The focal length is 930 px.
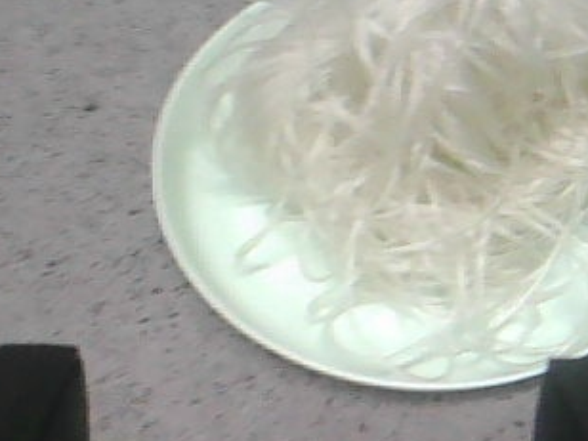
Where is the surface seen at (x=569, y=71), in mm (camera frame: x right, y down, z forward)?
(79, -43, 267)

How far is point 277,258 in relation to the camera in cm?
28.7

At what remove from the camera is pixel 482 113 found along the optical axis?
0.260m

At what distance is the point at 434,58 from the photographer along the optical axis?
0.816 feet

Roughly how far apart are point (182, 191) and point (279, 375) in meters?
0.069

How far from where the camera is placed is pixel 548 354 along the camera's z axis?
0.267 meters

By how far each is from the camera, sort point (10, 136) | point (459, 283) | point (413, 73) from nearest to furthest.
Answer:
1. point (413, 73)
2. point (459, 283)
3. point (10, 136)

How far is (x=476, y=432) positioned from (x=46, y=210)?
165 millimetres

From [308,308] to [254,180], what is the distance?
0.147 feet

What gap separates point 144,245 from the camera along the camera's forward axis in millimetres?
319

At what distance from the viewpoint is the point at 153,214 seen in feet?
1.071

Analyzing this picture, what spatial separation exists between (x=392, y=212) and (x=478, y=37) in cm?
5.7

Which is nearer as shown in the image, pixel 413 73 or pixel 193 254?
pixel 413 73

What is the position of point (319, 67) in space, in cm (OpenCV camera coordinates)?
(0.7, -4.3, 26.4)

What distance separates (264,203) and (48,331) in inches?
3.15

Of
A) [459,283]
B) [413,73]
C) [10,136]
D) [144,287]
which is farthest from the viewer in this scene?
[10,136]

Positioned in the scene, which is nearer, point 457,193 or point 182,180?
point 457,193

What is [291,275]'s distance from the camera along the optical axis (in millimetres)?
283

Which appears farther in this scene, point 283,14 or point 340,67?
point 283,14

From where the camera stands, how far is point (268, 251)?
0.949 feet

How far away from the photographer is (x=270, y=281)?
0.284m

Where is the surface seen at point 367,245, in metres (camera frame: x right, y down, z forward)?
(0.022, 0.007, 0.276)

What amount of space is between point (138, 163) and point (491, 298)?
0.139 m
